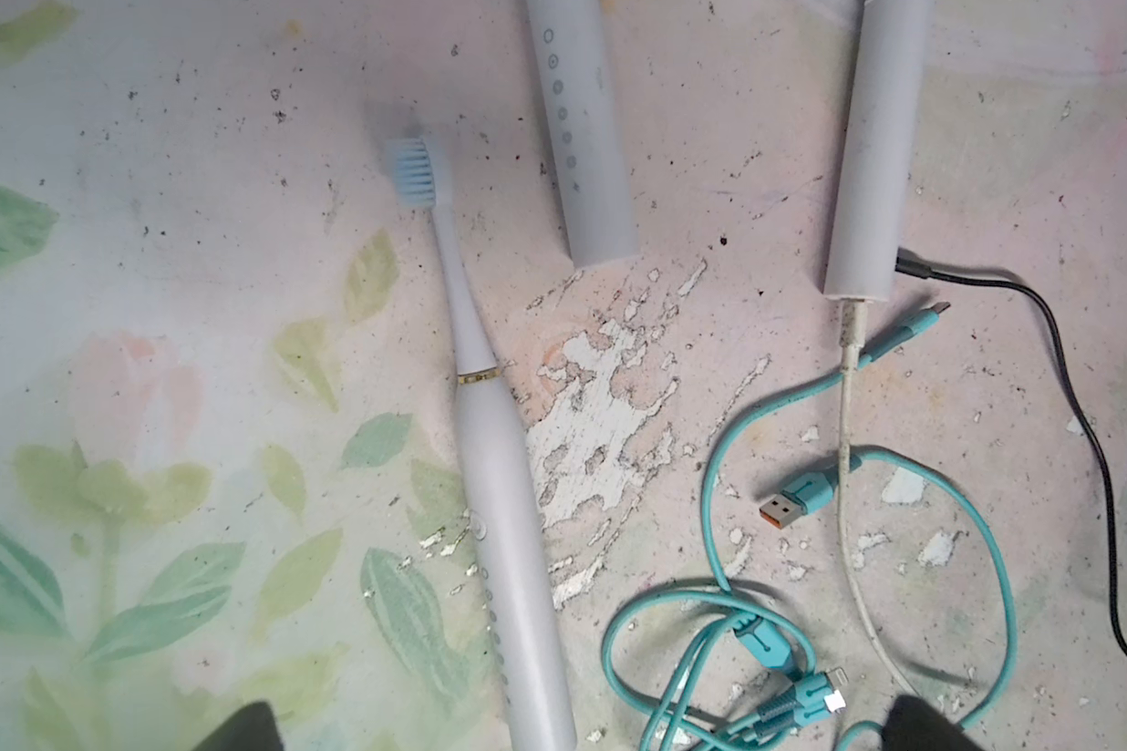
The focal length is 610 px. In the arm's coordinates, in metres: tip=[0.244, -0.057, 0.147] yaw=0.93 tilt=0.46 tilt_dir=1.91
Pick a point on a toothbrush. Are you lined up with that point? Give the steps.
Toothbrush: at (487, 418)
Going straight down, the gripper lands at: (488, 488)
Gap right in the picture ≈ 0.001 m
Gap up in the picture ≈ 0.022 m
Picture right, in the arm's axes = (cos(yaw), sin(yaw)) = (cos(0.93), sin(0.93)) = (0.598, 0.802)
Picture up, in the arm's axes = (-sin(yaw), cos(yaw)) = (-0.802, 0.598)
Move = gap right × picture right + gap up × picture up = 0.001 × (0.598, 0.802) + 0.022 × (-0.802, 0.598) = (-0.017, 0.014) m
Target = tip + move = (0.244, -0.057) + (-0.017, 0.014) = (0.227, -0.043) m
Distance to move = √((-0.017)² + 0.014²) = 0.022 m
Lined up (within 0.02 m)? 0.022 ≥ 0.02, so no
